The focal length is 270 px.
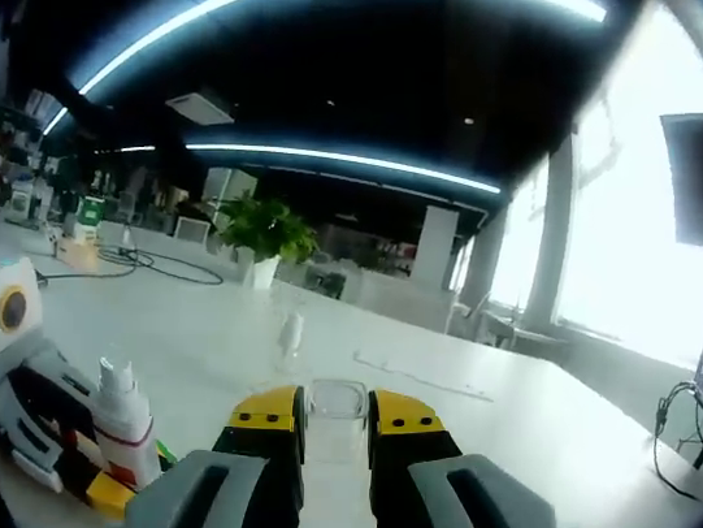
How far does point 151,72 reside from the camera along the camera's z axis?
2222 millimetres

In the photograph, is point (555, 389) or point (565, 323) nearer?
point (555, 389)

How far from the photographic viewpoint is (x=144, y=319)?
0.347 metres

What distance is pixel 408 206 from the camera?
17.384ft

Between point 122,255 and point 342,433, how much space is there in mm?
897

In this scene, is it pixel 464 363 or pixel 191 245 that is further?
pixel 191 245

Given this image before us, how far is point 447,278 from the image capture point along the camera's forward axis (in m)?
5.160

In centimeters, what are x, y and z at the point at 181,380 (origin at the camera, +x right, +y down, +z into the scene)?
(-18.8, 13.1, 24.6)

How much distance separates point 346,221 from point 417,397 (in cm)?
494.9

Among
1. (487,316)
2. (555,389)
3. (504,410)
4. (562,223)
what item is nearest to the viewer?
(504,410)

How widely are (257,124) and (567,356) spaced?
4.441m

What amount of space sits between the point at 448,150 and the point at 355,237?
8.346ft

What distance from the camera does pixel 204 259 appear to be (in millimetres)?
1124

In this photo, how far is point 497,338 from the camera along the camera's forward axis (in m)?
1.934

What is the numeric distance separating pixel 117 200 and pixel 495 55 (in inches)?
225.14

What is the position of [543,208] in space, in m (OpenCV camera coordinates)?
(2.089, -0.585, 2.429)

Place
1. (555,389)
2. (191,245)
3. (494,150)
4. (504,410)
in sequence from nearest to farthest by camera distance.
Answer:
(504,410), (555,389), (191,245), (494,150)

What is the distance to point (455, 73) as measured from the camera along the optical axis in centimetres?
187.1

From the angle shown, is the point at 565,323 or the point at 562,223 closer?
the point at 565,323

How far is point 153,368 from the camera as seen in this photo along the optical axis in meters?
0.239

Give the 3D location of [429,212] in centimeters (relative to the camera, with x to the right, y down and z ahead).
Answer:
(150.3, -98.1, 511.7)

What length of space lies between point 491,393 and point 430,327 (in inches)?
26.51

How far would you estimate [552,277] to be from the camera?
1879 millimetres
